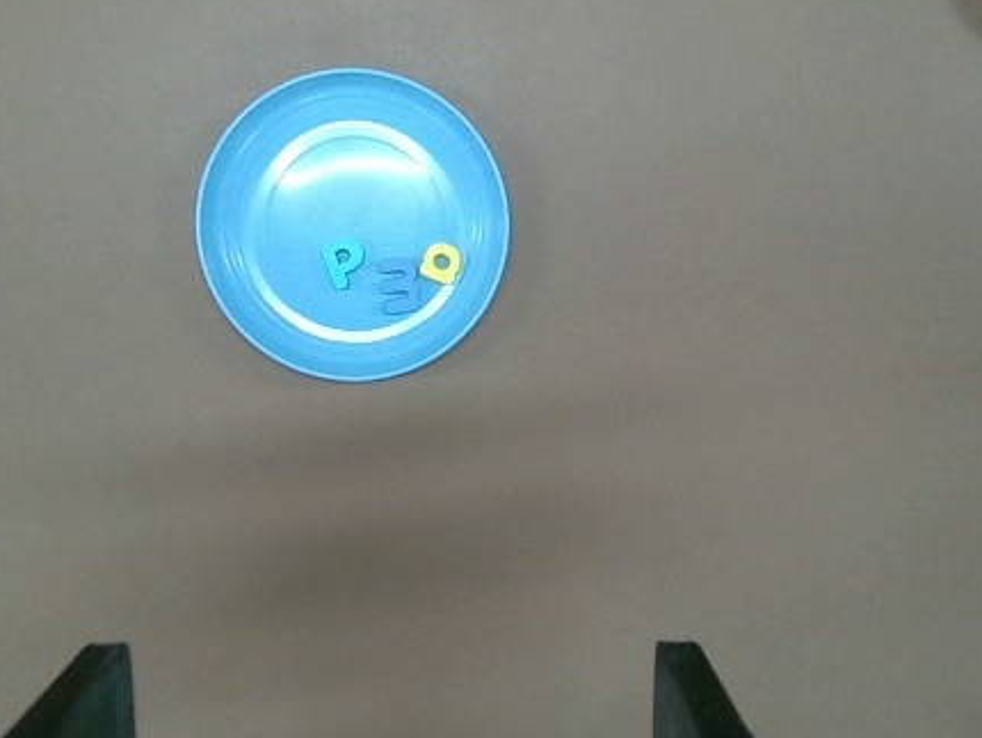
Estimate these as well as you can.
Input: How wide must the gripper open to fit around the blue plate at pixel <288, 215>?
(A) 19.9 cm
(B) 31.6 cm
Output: (A)
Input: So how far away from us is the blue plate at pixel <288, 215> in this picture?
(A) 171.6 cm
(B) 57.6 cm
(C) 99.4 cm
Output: (B)
